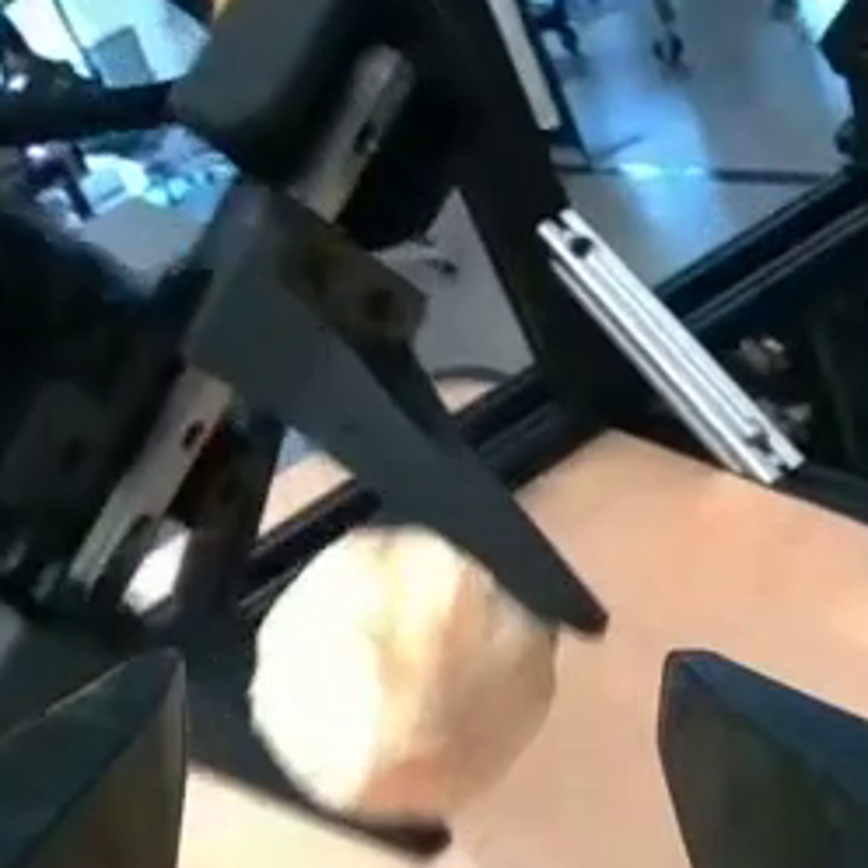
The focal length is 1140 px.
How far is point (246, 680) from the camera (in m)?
0.205
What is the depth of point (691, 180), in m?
3.121
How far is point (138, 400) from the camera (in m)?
0.198
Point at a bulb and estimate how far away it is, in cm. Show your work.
Position in the image: (400, 680)
Endpoints: (285, 588), (501, 771)
Size in pixels = sqrt((501 - 285)^2 + (771 - 588)^2) = 283 px
Real size ≈ 4.3 cm
Depth = focal length * real size / size in pixels = 1140 * 4.3 / 283 = 17.3 cm
